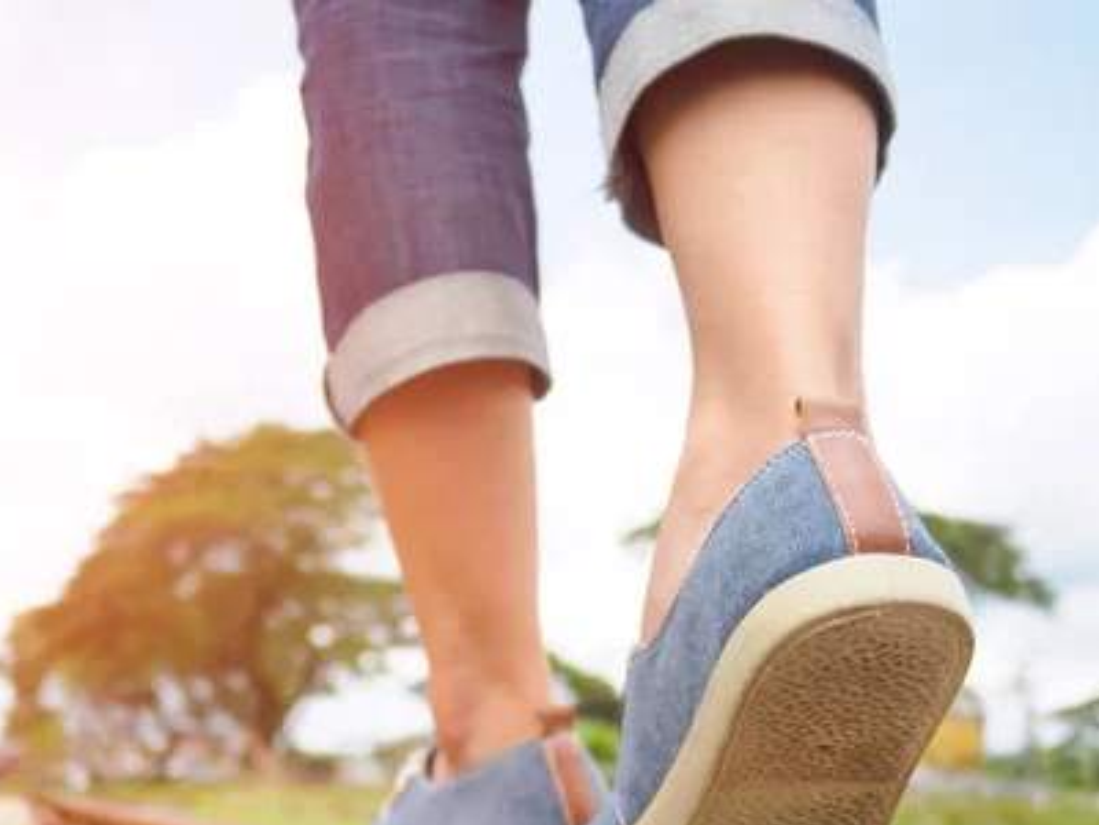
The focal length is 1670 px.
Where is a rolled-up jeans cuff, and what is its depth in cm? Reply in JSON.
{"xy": [435, 336], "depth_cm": 98.5}
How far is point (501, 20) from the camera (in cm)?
104.1
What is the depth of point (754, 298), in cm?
79.9
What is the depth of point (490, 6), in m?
1.031
